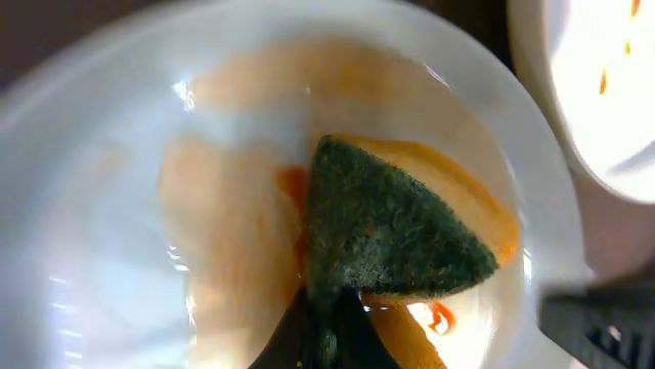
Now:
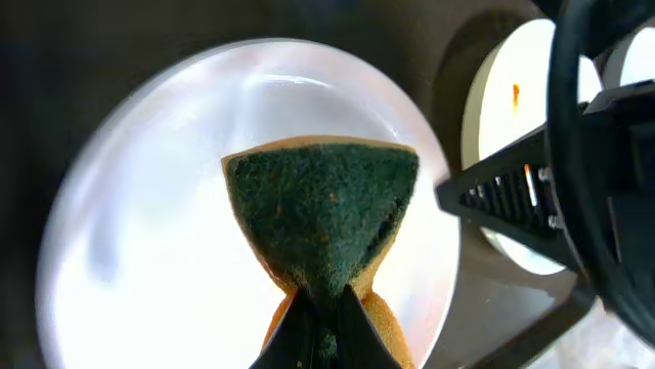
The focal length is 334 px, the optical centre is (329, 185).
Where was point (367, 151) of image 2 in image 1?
moved
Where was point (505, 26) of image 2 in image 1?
out of view
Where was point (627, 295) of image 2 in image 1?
out of view
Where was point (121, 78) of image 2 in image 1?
out of view
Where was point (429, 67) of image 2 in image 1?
out of view
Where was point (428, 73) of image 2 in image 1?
out of view
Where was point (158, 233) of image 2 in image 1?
out of view
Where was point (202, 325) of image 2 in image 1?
out of view
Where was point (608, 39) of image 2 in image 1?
moved
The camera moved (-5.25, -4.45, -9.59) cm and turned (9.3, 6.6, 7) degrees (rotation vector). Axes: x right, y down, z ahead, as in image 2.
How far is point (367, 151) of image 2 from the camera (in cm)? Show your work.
Match in image 1: it moved, so can't triangulate
Depth by eye ≈ 8.8 cm
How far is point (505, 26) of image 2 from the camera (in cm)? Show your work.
Match in image 1: out of view, so can't triangulate
Depth by eye ≈ 25.8 cm
